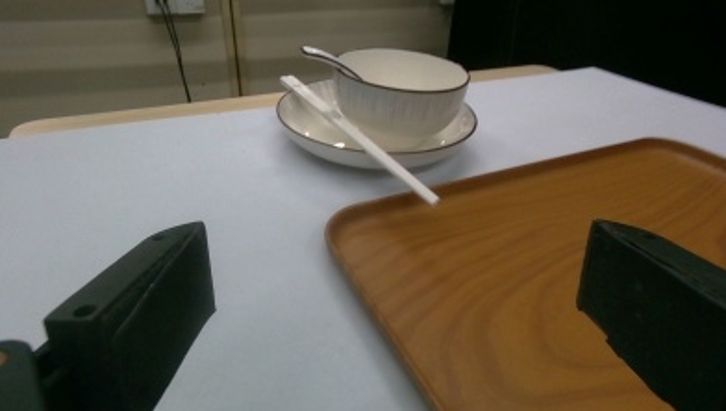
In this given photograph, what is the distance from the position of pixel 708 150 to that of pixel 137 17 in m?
1.455

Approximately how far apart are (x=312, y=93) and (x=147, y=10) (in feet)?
3.871

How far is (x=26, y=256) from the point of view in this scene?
22.7 cm

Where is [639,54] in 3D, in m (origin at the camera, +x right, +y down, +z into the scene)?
(0.687, -0.375, 1.011)

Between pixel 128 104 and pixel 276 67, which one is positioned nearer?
pixel 128 104

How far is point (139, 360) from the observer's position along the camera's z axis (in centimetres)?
6.3

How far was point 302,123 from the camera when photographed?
1.268 ft

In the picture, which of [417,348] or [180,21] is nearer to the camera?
[417,348]

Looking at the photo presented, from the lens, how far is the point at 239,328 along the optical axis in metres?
0.197

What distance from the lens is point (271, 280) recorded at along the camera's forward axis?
22.5 cm

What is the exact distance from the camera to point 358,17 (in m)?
1.617

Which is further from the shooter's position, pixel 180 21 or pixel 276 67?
pixel 276 67

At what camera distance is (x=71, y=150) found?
33.3cm

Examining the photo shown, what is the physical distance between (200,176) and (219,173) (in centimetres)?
1.5

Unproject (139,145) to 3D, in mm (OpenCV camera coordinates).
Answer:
(-197, -53, 350)

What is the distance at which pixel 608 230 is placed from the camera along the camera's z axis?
84 mm

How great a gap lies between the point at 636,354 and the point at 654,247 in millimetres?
21

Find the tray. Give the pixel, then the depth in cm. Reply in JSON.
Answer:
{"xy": [554, 267], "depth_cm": 24.7}
